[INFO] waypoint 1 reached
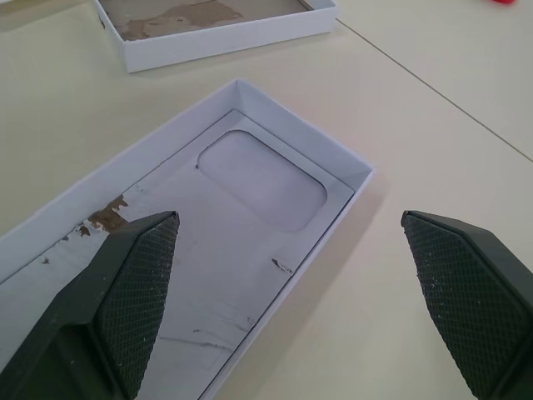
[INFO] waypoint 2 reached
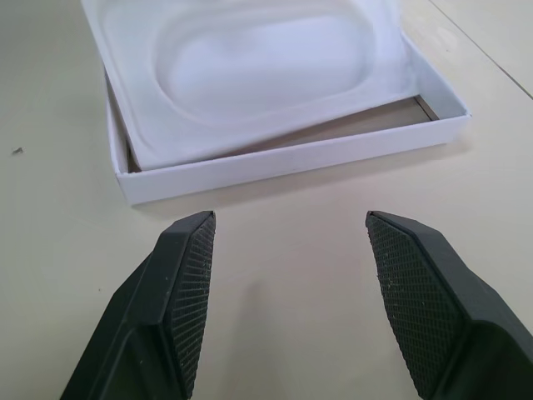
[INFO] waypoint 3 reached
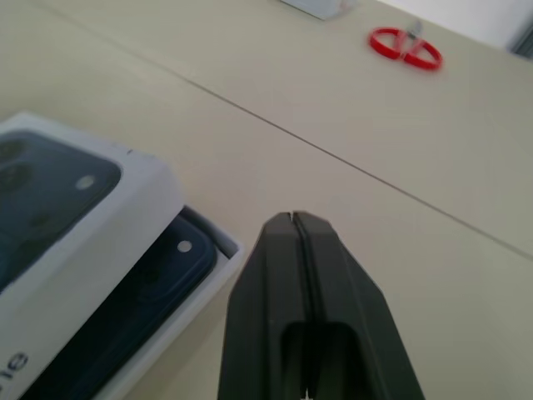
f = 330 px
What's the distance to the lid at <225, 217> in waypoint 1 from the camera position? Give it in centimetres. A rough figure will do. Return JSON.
{"result_cm": 19}

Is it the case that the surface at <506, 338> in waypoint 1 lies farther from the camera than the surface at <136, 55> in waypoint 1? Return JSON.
{"result": false}

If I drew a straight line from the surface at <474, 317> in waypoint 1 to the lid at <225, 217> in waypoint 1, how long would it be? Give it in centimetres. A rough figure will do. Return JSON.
{"result_cm": 14}

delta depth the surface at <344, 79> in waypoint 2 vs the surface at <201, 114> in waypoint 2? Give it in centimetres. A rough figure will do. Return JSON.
{"result_cm": 3}

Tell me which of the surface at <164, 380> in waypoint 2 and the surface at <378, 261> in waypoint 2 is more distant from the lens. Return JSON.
{"result": "surface at <378, 261> in waypoint 2"}

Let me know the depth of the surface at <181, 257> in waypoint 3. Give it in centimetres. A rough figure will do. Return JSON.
{"result_cm": 13}

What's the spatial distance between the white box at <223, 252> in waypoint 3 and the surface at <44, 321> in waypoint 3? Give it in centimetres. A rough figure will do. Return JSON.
{"result_cm": 7}

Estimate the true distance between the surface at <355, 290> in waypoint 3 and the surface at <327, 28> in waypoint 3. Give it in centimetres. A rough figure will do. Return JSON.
{"result_cm": 41}

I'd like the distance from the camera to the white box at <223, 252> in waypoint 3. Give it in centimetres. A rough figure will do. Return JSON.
{"result_cm": 15}

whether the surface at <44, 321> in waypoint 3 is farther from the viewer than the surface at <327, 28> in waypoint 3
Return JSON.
{"result": false}

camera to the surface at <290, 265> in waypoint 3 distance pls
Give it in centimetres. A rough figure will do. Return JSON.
{"result_cm": 7}

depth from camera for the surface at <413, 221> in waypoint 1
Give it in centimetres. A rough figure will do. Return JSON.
{"result_cm": 10}

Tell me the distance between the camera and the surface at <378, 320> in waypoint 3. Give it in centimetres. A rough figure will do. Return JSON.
{"result_cm": 6}

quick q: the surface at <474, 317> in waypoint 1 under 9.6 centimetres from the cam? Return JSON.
{"result": true}

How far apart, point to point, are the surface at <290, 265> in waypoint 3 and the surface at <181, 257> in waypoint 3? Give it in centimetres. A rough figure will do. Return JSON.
{"result_cm": 8}

